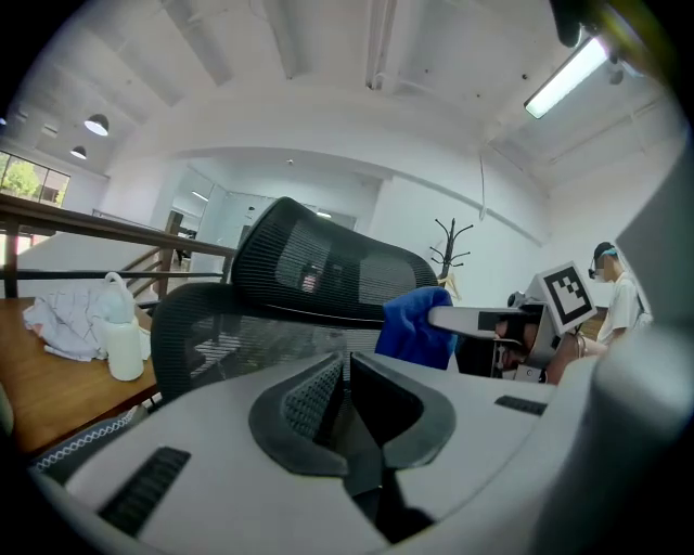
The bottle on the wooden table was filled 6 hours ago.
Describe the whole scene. A black mesh office chair stands in front of a gripper in a bright room with white walls and a white ceiling. To the left, a pale bottle and a crumpled light cloth sit on a wooden table near a railing. To the right, a second gripper with a square black-and-white marker is by a blue cloth on the chair, and a person in a cap is in the background.
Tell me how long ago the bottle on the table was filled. 6 hours ago
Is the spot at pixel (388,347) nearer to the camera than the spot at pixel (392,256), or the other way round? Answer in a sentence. Comparing how far the spot at pixel (392,256) and the spot at pixel (388,347) are from the camera, the nearer is the spot at pixel (388,347).
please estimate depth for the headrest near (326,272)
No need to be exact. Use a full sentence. The distance between the camera and the headrest near (326,272) comes out to 24cm.
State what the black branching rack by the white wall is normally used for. It is normally used for hanging coats, hats and bags.
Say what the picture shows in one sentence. The picture shows a wide-angle view from a gripper facing a black mesh office chair with a blue cloth on it, in a white-walled room.
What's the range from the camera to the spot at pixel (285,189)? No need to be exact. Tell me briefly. The depth of the spot at pixel (285,189) is 315cm.
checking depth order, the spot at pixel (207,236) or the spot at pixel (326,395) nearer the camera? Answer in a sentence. Between the spot at pixel (207,236) and the spot at pixel (326,395), the one more in the foreground is the spot at pixel (326,395).
